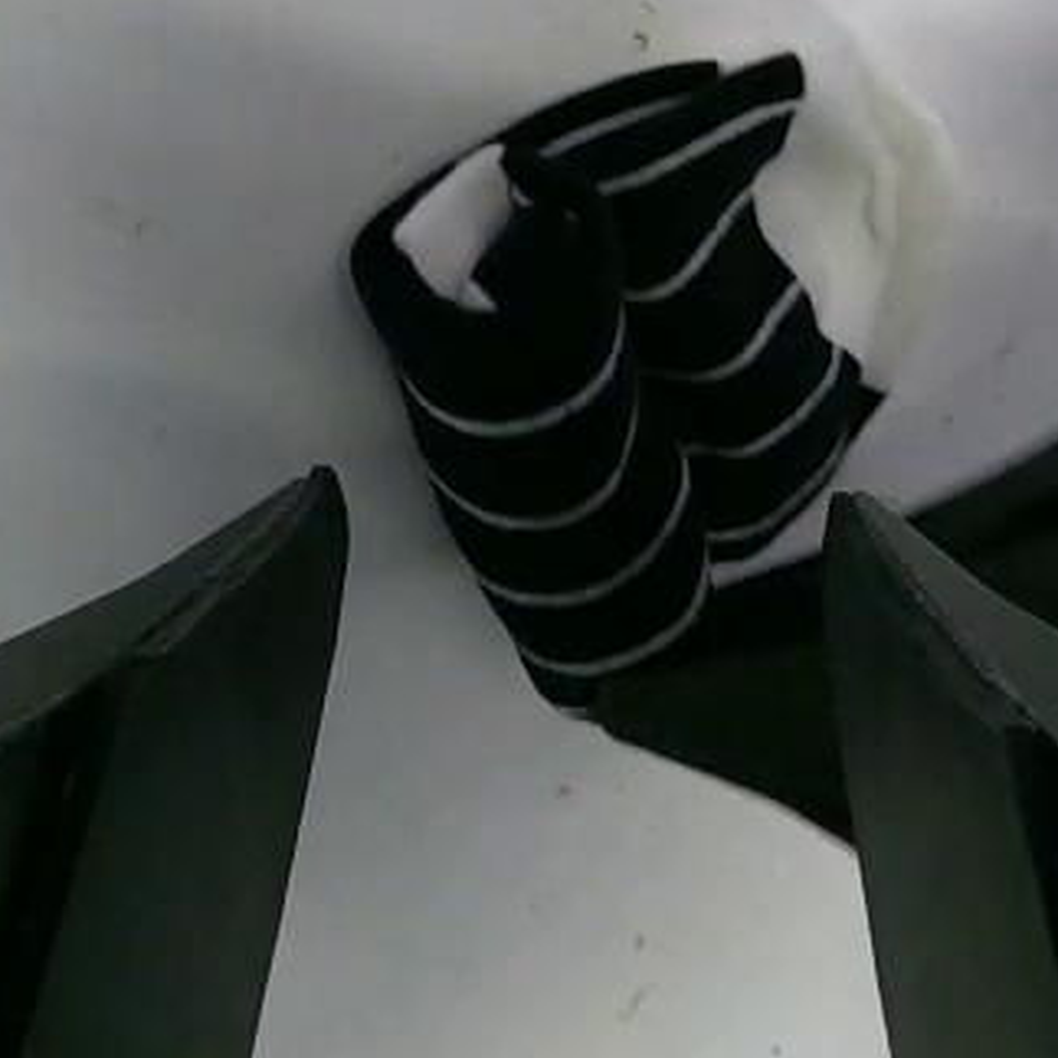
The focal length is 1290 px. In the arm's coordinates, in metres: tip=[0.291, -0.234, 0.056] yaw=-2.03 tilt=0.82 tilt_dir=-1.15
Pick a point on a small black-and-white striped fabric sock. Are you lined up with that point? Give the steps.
Small black-and-white striped fabric sock: at (633, 401)
Going straight down, the gripper lands at: (478, 448)
Gap right in the image ≈ 0.023 m
Gap up in the image ≈ 0.003 m
Image right, in the arm's axes = (cos(yaw), sin(yaw)) = (cos(-2.03), sin(-2.03)) = (-0.443, -0.896)
Image up, in the arm's axes = (-sin(yaw), cos(yaw)) = (0.896, -0.443)
Move = gap right × image right + gap up × image up = 0.023 × (-0.443, -0.896) + 0.003 × (0.896, -0.443) = (-0.008, -0.022) m
Target = tip + move = (0.291, -0.234) + (-0.008, -0.022) = (0.283, -0.256) m
Distance to move = √((-0.008)² + (-0.022)²) = 0.023 m
Lined up (within 0.02 m)? 0.023 ≥ 0.02, so no
